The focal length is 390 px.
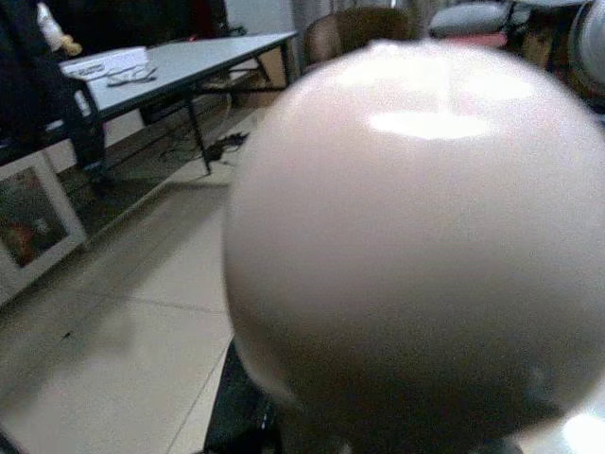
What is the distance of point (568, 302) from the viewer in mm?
51

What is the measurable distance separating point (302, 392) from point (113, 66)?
4.101 ft

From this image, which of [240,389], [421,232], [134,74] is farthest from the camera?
[134,74]

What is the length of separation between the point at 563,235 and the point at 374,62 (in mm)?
38

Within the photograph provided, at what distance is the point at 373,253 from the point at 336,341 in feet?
0.05

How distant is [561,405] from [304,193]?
0.178ft

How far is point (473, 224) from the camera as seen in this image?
48 millimetres

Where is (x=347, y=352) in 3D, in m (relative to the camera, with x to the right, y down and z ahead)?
(0.006, 0.018, 0.054)

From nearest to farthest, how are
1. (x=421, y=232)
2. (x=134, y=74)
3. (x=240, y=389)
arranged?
(x=421, y=232)
(x=240, y=389)
(x=134, y=74)

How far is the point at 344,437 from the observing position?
6.9cm

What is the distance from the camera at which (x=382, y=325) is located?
0.167 feet

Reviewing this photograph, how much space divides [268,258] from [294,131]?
20 mm

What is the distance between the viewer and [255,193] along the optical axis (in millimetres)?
60

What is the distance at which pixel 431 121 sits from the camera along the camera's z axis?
5.2cm

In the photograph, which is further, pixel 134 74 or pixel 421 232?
pixel 134 74

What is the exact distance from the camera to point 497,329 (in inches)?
1.99

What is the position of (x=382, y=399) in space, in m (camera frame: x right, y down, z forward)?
(0.012, 0.026, 0.058)

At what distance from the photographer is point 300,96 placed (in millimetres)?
64

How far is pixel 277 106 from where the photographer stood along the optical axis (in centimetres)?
7.3

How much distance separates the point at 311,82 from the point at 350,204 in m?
0.03

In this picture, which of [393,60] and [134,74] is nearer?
[393,60]

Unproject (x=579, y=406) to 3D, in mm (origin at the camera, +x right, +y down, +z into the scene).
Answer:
(48, 31, 67)
